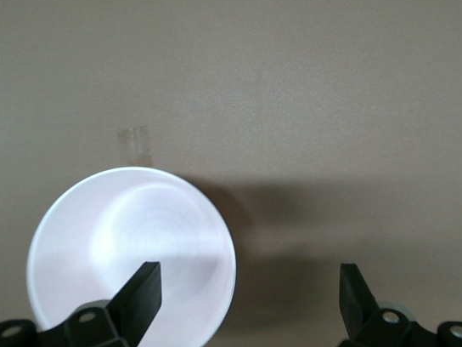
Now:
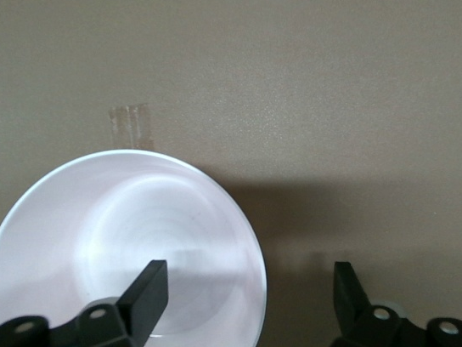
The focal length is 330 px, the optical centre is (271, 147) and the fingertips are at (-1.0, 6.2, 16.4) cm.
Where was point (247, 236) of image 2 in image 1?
[225, 231]
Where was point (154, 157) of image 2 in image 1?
[149, 172]
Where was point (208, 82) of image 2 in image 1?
[196, 110]
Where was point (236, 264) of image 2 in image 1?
[217, 253]
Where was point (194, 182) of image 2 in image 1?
[184, 189]
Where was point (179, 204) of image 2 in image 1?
[172, 206]
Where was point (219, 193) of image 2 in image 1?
[203, 198]
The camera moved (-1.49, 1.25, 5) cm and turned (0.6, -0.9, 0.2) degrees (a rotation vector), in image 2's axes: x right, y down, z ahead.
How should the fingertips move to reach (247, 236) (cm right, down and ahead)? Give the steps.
Same point in image 1: (225, 231)
Lens distortion: small
Corrected for the turn = (225, 231) rotated by (-0.6, 0.9, -0.2) degrees = (230, 235)
Shift in x = 230 - 247 = -17 px
Pixels from centre = 230 - 271 = -41 px
Depth = (focal length × move right - pixels from centre × move ahead) / shift = (330 × (-1.49) - (-41) × 5) / (-17) = (-491.7 - (-205)) / (-17) = -286.7 / (-17) = 16.9 cm
Right of the camera = (x - centre x) × depth / focal length = (247 - 271) × 16.9 / 330 = -1.2 cm
Down from the camera = (y - centre y) × depth / focal length = (236 - 147) × 16.9 / 330 = 4.6 cm
From the fingertips = (right, down, depth) - fingertips = (-1.2, 4.6, 16.9) - (-1.0, 6.2, 16.4) = (-0.2, -1.6, 0.5) cm
If I closed now, would that point be between the fingertips? maybe
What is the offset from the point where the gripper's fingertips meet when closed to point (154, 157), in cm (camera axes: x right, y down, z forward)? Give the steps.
Same point in image 1: (149, 172)
Lens distortion: small
Corrected for the turn = (149, 172) rotated by (-0.6, 0.9, -0.2) degrees = (155, 176)
Shift in y = 176 - 157 = 19 px
Pixels from centre = 176 - 147 = 29 px
Depth = (focal length × move down - pixels from centre × move ahead) / shift = (330 × 1.25 - 29 × 5) / 19 = (412.5 - 145) / 19 = 267.5 / 19 = 14.1 cm
Right of the camera = (x - centre x) × depth / focal length = (154 - 271) × 14.1 / 330 = -5.0 cm
Down from the camera = (y - centre y) × depth / focal length = (157 - 147) × 14.1 / 330 = 0.4 cm
From the fingertips = (right, down, depth) - fingertips = (-5.0, 0.4, 14.1) - (-1.0, 6.2, 16.4) = (-4.0, -5.8, -2.3) cm
If I closed now, would that point be between the fingertips? no
